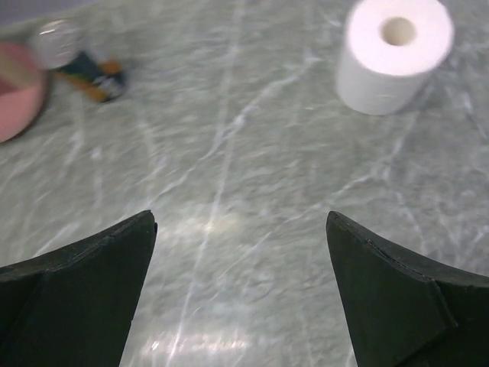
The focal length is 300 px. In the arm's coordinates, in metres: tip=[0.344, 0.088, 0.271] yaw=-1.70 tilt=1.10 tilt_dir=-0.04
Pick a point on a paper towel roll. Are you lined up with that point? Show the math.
Paper towel roll: at (398, 40)
Where the gripper would land, going straight down: (284, 236)
Gap right in the picture: about 0.143 m
Gap up in the picture: about 0.217 m
Picture right, in the arm's axes = (cos(yaw), sin(yaw)) = (cos(-1.70), sin(-1.70)) = (-0.129, -0.992)
Picture up, in the arm's axes = (-sin(yaw), cos(yaw)) = (0.992, -0.129)
Move = gap right * picture right + gap up * picture up = 0.143 * (-0.129, -0.992) + 0.217 * (0.992, -0.129) = (0.197, -0.170) m
New position = tip + move = (0.344, 0.088) + (0.197, -0.170) = (0.541, -0.082) m
Length of the move = sqrt(0.197^2 + (-0.170)^2) = 0.260 m
Lined up (within 0.02 m)? 0.260 >= 0.02, so no
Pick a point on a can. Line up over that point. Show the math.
Can: at (62, 47)
Where the gripper would land, going straight down: (284, 236)
Gap right in the picture: about -0.273 m
Gap up in the picture: about 0.240 m
Picture right, in the arm's axes = (cos(yaw), sin(yaw)) = (cos(-1.70), sin(-1.70)) = (-0.129, -0.992)
Picture up, in the arm's axes = (-sin(yaw), cos(yaw)) = (0.992, -0.129)
Move = gap right * picture right + gap up * picture up = -0.273 * (-0.129, -0.992) + 0.240 * (0.992, -0.129) = (0.273, 0.240) m
New position = tip + move = (0.344, 0.088) + (0.273, 0.240) = (0.617, 0.328) m
Length of the move = sqrt(0.273^2 + 0.240^2) = 0.363 m
Lined up to begin with (within 0.02 m)? 0.363 >= 0.02, so no
